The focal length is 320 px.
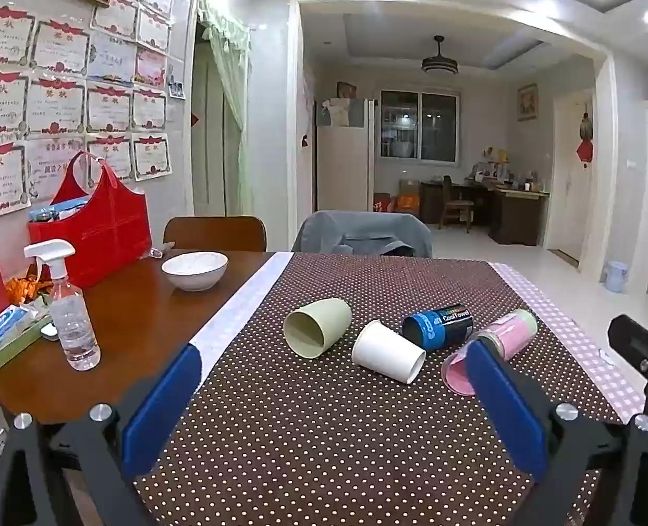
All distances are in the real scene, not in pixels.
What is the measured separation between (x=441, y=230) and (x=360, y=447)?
430.1 cm

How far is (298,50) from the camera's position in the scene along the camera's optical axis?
7.426 ft

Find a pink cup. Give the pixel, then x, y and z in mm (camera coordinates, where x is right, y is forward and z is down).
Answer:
(512, 335), at (285, 419, 112)

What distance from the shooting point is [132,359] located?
44.6 centimetres

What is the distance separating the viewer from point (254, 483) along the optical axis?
0.262 metres

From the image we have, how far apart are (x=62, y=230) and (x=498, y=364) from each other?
0.893m

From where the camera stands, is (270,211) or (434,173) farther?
(434,173)

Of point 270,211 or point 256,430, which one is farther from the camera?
point 270,211

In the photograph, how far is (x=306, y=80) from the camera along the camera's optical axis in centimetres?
305.8

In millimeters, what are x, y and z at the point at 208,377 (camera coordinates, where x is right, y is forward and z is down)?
(-169, 428, 168)

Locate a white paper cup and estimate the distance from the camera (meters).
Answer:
(388, 359), 0.413 meters

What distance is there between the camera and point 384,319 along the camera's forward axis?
599mm

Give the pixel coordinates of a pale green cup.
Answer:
(318, 327)

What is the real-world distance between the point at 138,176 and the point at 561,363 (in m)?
1.515

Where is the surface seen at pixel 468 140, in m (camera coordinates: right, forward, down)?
(2.405, 4.669, -2.033)

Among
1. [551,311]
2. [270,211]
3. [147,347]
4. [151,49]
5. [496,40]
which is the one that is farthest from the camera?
[496,40]

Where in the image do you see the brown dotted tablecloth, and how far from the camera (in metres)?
(330, 451), 0.308 metres

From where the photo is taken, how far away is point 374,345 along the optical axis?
16.71 inches

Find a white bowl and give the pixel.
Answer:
(194, 269)

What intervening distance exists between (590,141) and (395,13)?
8.712ft

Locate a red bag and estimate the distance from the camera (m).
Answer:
(93, 227), 0.710 m

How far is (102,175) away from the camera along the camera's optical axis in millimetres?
727

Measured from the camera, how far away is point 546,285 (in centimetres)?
240.3
